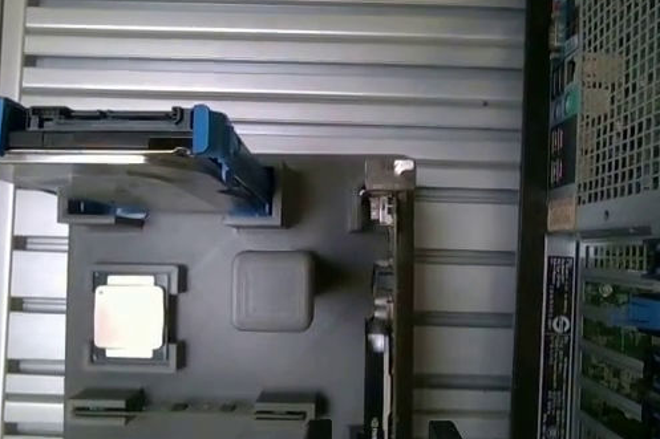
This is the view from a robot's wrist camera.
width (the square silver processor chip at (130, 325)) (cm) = 4.1
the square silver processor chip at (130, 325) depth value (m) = 0.309
